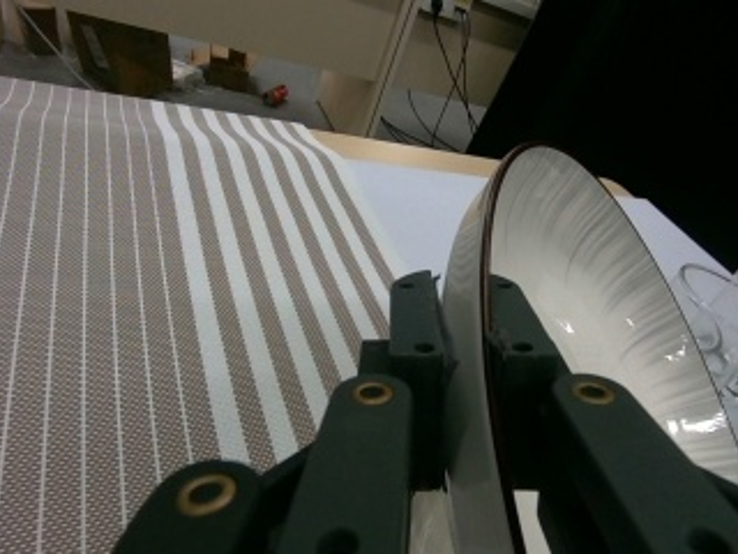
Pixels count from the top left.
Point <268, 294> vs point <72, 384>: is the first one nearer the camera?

no

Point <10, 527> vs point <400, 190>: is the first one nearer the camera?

yes

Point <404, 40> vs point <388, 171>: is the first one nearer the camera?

no

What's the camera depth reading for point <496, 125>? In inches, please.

roughly 66.9 in

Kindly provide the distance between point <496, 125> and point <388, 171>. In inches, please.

roughly 53.5 in

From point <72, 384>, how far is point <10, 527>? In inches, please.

roughly 2.4 in

